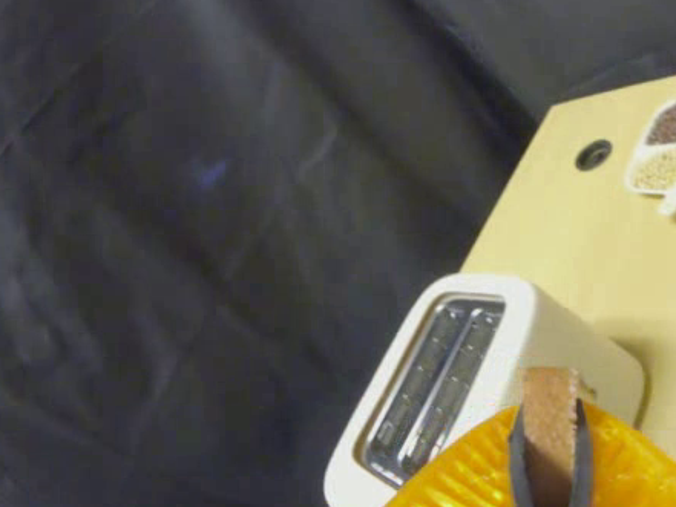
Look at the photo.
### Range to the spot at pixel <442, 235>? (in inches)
Approx. 31.4 inches

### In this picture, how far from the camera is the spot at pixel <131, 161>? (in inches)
Approx. 26.8 inches

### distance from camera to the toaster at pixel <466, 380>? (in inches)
Approx. 10.6 inches

